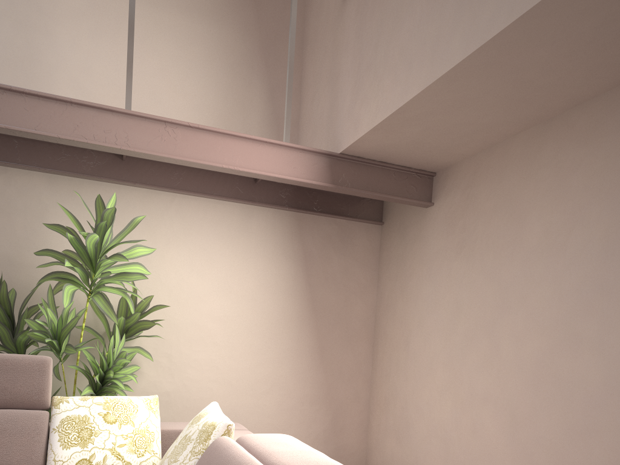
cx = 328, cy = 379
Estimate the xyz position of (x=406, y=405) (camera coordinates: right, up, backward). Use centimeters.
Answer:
(54, -19, -380)

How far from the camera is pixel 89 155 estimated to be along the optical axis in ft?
11.3

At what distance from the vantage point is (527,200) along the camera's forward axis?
2.77 m

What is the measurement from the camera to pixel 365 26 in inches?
119

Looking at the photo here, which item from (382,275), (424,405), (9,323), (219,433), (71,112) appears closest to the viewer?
(219,433)

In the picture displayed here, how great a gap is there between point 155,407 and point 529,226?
210 centimetres

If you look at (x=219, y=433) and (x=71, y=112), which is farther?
(x=71, y=112)

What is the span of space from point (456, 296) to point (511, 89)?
3.92ft

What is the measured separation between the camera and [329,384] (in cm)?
419

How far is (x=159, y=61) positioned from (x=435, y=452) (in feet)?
10.3

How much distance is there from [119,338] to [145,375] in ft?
2.01

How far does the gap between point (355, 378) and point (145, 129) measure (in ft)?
7.33

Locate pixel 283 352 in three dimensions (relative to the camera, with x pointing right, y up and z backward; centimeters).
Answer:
(-33, 20, -403)

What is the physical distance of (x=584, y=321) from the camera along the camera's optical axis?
2.41 m

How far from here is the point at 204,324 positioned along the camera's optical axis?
380 centimetres

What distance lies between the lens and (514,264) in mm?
2841

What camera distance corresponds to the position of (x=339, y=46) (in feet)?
11.0

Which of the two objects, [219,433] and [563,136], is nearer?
[219,433]

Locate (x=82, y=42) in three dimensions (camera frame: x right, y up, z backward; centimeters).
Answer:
(-155, 213, -347)

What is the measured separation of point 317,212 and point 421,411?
162cm

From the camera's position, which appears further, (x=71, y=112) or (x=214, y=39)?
(x=214, y=39)

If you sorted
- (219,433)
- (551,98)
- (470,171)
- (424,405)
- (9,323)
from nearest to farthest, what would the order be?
(219,433)
(551,98)
(9,323)
(470,171)
(424,405)

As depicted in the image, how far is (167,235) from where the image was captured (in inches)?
144
